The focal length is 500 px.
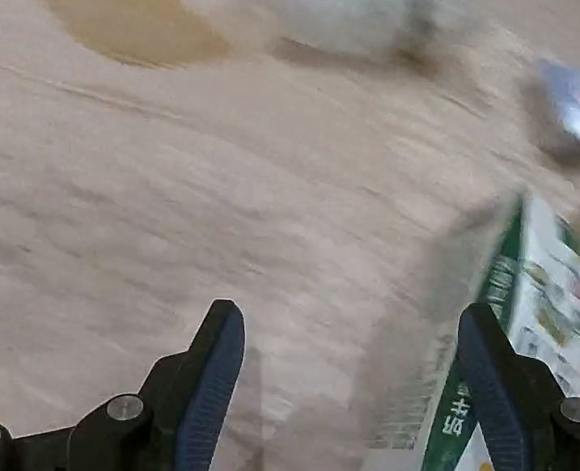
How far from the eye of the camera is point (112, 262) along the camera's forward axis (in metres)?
0.139

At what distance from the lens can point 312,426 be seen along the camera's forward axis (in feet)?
0.464

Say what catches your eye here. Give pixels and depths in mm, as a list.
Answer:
- carton (550,305): 146 mm

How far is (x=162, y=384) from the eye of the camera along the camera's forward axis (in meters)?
0.090

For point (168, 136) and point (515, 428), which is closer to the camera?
point (515, 428)

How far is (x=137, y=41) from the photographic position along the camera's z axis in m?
0.161

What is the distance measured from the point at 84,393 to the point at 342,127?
12.7cm

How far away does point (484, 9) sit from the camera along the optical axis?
9.17 inches

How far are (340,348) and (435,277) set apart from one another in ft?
0.151

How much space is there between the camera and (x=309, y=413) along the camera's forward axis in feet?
0.469

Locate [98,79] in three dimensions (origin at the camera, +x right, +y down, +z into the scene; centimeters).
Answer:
(-6.5, -5.0, 15.2)

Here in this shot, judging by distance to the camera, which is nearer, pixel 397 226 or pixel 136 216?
pixel 136 216

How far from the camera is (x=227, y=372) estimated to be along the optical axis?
4.31 inches

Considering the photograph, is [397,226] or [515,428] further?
[397,226]

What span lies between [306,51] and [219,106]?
46 mm

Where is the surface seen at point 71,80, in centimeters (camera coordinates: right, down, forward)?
(-7.4, -4.9, 14.9)

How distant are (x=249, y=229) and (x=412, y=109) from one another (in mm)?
89

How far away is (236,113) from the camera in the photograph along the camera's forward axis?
16.8 cm
